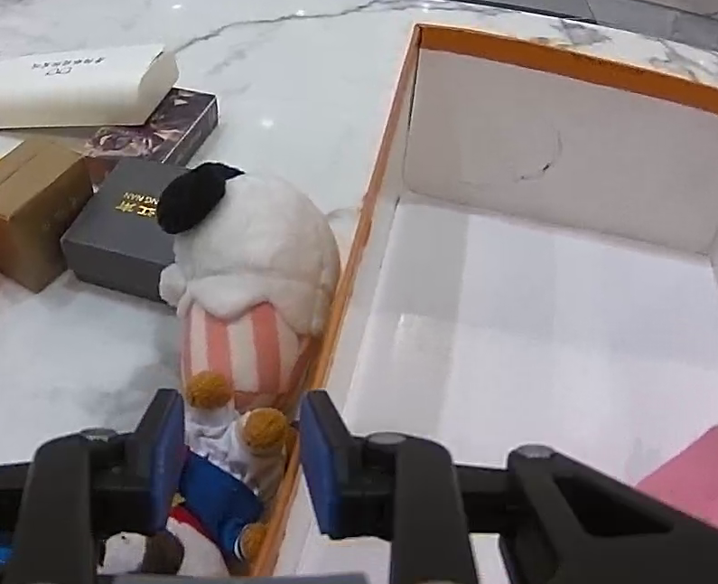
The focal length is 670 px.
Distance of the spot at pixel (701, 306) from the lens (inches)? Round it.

15 inches

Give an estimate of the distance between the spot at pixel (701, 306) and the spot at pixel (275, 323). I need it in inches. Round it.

10 inches

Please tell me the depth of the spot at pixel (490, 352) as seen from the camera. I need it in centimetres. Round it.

35 centimetres

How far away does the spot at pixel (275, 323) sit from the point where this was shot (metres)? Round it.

0.28 metres

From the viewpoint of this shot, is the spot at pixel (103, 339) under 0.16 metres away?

no

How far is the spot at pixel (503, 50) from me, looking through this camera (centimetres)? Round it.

33 centimetres

